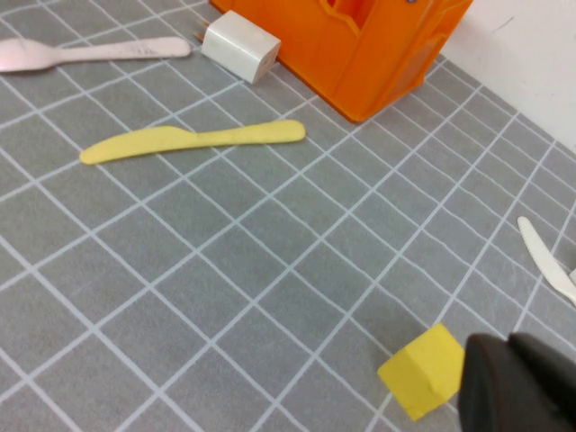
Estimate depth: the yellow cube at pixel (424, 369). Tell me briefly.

304 millimeters, roughly.

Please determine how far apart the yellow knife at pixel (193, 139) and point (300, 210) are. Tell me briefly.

Estimated: 93 millimeters.

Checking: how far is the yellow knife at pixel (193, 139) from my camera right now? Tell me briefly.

The yellow knife at pixel (193, 139) sits about 398 millimeters away.

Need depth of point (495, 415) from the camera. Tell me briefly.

Approximately 87 millimeters.

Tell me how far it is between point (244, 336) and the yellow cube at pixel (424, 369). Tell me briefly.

About 103 millimeters.

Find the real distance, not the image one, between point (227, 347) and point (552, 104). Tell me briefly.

Around 475 millimeters.

